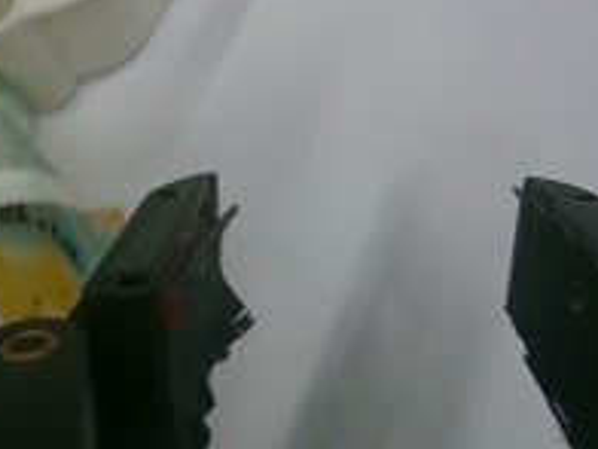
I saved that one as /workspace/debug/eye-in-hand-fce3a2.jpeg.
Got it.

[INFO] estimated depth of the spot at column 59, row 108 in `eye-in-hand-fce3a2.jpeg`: 0.180 m
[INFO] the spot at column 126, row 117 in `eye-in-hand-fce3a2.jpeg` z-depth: 0.179 m
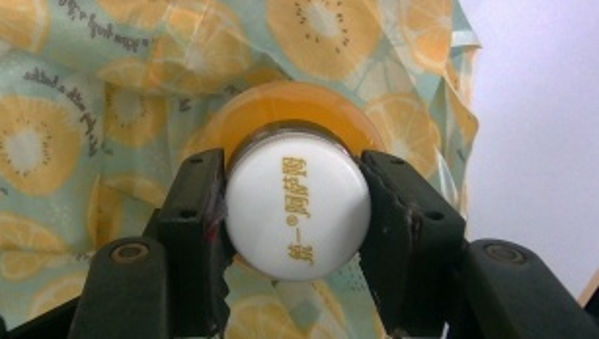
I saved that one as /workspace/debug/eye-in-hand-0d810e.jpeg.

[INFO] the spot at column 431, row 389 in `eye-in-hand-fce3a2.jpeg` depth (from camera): 0.154 m
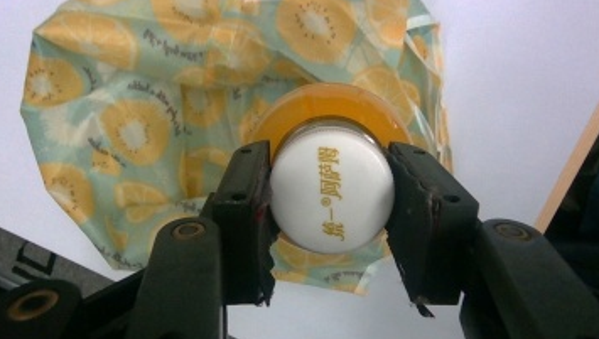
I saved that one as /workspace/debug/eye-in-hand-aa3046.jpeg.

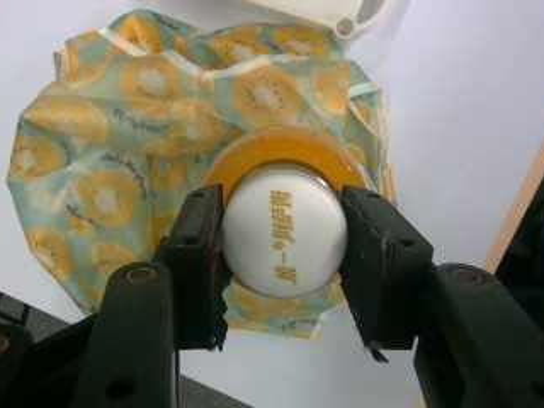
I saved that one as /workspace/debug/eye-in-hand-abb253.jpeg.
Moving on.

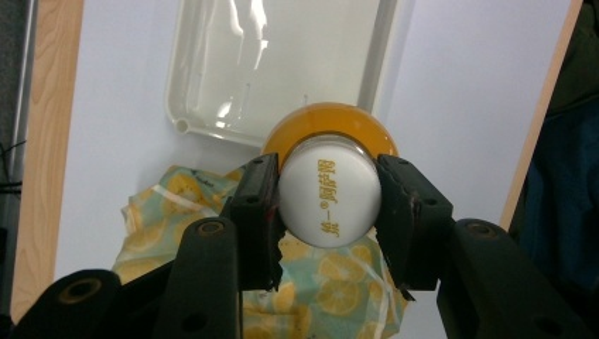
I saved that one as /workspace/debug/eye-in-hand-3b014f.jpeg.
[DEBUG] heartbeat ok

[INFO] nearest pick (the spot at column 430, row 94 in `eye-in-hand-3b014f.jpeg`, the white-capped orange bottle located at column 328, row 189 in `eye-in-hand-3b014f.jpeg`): the white-capped orange bottle located at column 328, row 189 in `eye-in-hand-3b014f.jpeg`
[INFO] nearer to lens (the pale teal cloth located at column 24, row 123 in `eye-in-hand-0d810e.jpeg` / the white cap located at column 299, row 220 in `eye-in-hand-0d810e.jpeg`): the white cap
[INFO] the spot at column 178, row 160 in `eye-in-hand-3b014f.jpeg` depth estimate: 0.352 m
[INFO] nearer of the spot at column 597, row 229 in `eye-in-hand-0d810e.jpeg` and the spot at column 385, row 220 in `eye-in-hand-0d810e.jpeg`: the spot at column 385, row 220 in `eye-in-hand-0d810e.jpeg`
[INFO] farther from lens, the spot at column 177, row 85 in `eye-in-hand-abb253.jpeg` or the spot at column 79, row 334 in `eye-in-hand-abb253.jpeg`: the spot at column 177, row 85 in `eye-in-hand-abb253.jpeg`
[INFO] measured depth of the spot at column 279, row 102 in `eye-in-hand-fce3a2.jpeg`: 0.179 m
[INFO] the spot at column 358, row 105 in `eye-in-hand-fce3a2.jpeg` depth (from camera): 0.178 m
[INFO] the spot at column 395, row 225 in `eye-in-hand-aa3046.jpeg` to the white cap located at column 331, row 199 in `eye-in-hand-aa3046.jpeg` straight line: 0.018 m
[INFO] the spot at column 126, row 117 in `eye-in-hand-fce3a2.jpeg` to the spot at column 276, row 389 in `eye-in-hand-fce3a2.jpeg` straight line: 0.082 m
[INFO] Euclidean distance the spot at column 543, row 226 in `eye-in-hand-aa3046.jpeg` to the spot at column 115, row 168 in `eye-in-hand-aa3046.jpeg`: 0.337 m
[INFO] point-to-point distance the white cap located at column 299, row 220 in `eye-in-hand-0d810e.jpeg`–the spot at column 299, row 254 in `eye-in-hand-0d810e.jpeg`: 0.008 m
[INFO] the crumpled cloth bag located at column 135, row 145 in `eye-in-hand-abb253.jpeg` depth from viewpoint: 0.255 m
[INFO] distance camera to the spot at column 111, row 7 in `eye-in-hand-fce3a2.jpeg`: 0.158 m
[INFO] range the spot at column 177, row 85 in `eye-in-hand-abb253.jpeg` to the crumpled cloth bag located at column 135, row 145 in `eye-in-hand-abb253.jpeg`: 0.051 m
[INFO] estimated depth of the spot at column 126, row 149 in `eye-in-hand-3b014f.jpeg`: 0.359 m
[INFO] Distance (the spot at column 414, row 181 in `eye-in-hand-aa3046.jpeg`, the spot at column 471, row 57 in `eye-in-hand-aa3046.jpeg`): 0.241 m
